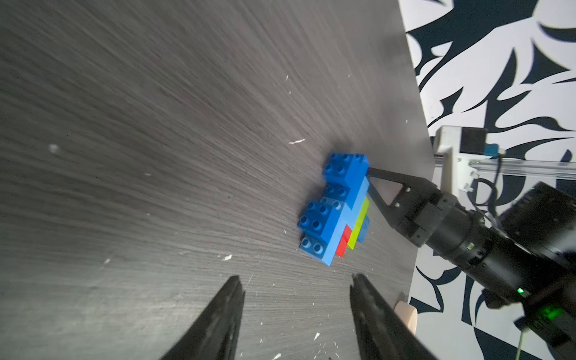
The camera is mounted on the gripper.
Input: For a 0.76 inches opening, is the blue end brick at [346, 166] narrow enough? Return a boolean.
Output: false
